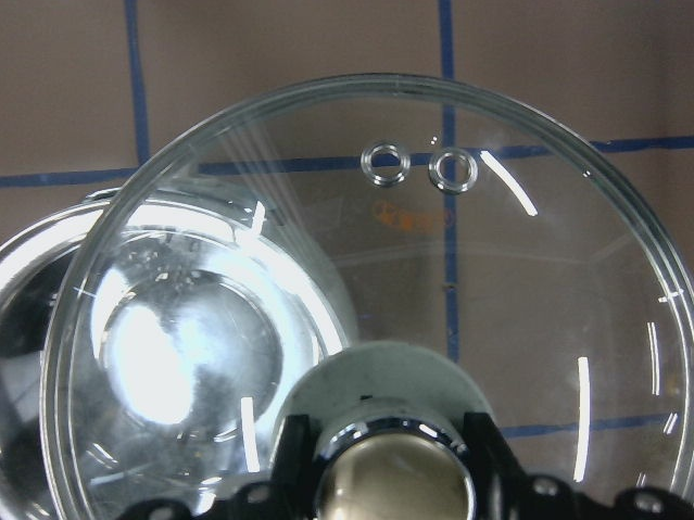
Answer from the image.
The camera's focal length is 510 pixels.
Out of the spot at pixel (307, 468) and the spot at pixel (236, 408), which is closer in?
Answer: The spot at pixel (307, 468)
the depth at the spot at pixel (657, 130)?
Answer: Approximately 40.6 centimetres
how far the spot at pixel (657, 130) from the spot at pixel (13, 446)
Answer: Approximately 51.6 centimetres
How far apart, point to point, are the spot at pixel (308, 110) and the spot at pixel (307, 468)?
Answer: Approximately 12.0 centimetres
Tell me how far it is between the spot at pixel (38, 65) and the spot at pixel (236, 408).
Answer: Approximately 31.5 centimetres
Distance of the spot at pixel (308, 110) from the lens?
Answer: Approximately 18.3 centimetres
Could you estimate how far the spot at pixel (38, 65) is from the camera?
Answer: Approximately 38.5 centimetres
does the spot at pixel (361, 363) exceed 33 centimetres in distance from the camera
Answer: No
